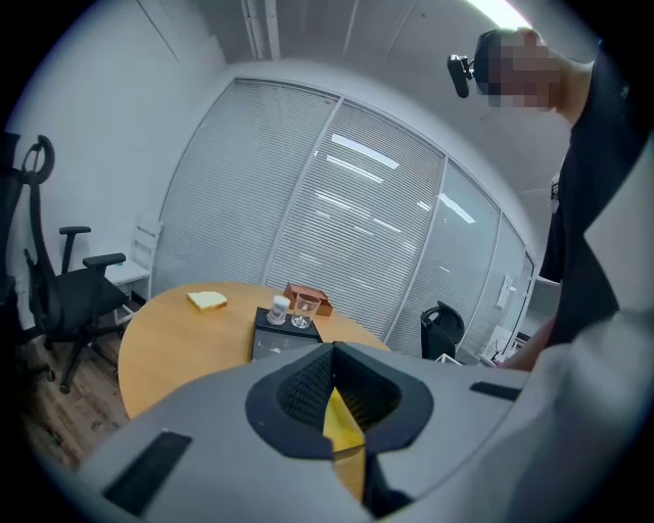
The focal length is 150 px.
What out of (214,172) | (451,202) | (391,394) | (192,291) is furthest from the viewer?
(451,202)

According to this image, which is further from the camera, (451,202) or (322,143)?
(451,202)

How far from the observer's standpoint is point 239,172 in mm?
954

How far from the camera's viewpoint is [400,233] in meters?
1.142

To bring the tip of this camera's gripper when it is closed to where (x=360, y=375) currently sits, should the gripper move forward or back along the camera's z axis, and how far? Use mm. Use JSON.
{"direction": "back", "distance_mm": 37}

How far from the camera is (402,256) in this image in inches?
45.96

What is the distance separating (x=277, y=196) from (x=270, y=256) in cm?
43.1

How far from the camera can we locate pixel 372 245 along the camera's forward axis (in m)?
1.125

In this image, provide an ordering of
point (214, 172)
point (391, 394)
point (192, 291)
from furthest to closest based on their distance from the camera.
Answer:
1. point (214, 172)
2. point (192, 291)
3. point (391, 394)

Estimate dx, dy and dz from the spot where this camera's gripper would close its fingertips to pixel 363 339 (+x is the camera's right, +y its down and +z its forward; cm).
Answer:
(16.2, 32.5, 59.5)

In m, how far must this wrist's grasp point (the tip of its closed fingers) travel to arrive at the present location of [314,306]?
0.382

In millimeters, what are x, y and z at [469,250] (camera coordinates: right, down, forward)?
(1451, -127, 1263)

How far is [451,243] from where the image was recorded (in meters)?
1.220

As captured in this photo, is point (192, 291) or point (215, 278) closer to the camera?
point (192, 291)

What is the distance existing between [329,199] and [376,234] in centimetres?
43.1

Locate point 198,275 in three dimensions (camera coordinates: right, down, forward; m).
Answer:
(-1.022, 0.096, 1.003)

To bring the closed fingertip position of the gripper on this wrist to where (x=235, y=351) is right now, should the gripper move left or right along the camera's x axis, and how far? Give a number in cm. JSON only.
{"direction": "left", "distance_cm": 25.8}

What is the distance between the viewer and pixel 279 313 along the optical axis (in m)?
0.429

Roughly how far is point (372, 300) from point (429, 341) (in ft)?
1.700

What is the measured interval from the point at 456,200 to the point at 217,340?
1.946m

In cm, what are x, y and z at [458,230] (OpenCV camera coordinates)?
(125.3, -31.8, 121.9)

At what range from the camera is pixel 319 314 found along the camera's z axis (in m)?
0.825

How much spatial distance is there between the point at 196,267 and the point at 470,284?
259.0 cm

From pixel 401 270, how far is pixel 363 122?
1.286 meters

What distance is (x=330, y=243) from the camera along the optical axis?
1.087 metres

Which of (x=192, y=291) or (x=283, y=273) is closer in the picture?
(x=192, y=291)

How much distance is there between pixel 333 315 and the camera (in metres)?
0.906
